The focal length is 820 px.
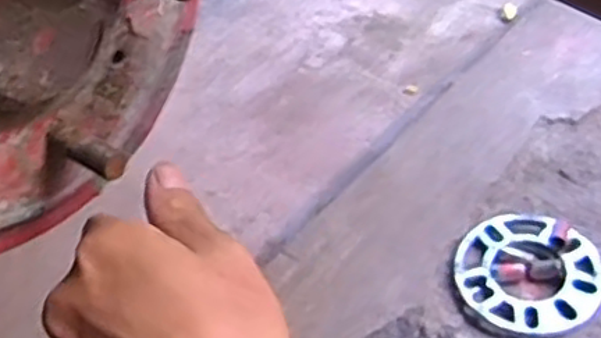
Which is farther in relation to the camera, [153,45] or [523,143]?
[523,143]

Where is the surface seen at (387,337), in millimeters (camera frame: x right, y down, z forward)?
(90, 174, 854)

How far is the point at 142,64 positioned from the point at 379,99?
0.931 meters

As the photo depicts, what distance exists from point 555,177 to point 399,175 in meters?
0.189

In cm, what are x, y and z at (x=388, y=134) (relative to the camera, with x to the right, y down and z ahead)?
(12.9, -5.1, 118.8)

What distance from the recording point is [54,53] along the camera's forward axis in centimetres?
28.0

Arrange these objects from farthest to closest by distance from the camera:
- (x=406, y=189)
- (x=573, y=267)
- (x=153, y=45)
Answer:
(x=406, y=189) → (x=573, y=267) → (x=153, y=45)

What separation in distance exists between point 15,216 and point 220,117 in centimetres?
95.0

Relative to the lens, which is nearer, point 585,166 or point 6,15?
point 6,15

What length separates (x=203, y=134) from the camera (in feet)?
4.010

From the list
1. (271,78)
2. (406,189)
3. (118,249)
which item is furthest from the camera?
(271,78)

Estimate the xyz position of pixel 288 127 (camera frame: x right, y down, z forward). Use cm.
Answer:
(-1.8, -6.3, 122.9)

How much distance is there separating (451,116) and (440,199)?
0.180 m

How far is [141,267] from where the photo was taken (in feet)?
0.831

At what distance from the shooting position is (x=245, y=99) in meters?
1.288

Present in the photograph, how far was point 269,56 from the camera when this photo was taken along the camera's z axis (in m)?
1.348

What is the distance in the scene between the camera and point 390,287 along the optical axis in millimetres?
896

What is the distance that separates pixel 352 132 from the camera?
3.953 feet

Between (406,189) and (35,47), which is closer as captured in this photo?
(35,47)

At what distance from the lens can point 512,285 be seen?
2.869 feet

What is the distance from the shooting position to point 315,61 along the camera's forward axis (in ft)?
4.323

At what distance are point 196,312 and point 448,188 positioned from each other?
0.776 m

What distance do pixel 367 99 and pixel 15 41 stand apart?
3.305 ft
